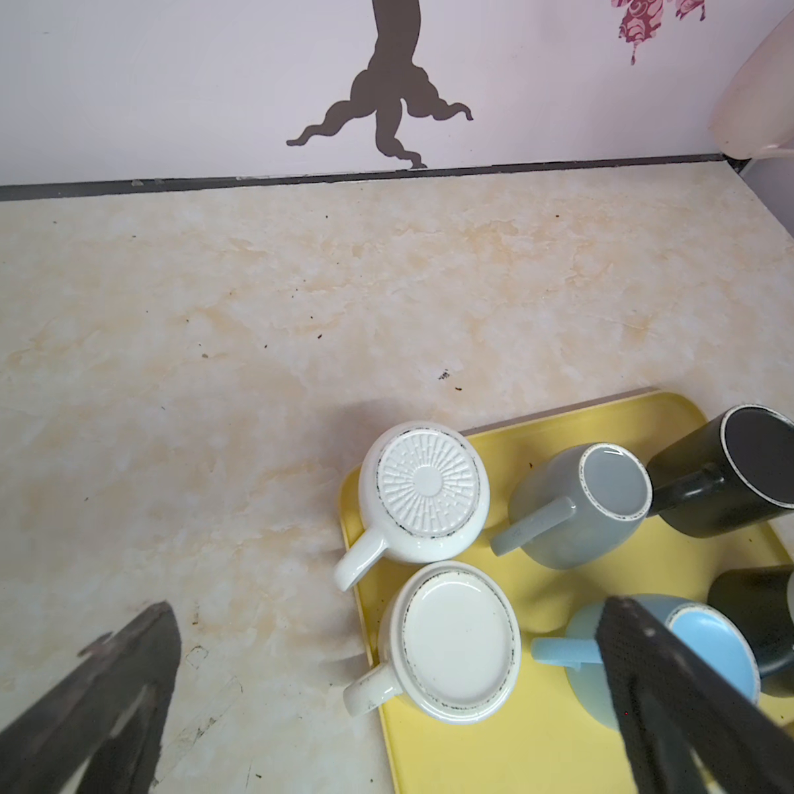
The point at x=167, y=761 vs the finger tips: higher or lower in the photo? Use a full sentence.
The point at x=167, y=761 is lower in the photo.
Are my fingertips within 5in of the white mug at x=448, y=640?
no
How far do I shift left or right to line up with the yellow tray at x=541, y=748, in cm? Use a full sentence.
Laterally, the yellow tray at x=541, y=748 lies away from the gripper tips by 11.1cm right.
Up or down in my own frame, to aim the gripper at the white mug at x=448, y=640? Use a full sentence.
For pointing at the white mug at x=448, y=640, the required vertical shift in the tool frame is down.
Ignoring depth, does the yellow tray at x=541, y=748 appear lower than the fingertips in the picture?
Yes.
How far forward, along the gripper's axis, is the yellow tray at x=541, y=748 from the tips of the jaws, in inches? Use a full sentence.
Ignoring sideways offset, the yellow tray at x=541, y=748 is ahead of the fingertips along the tool axis by 4.2in.
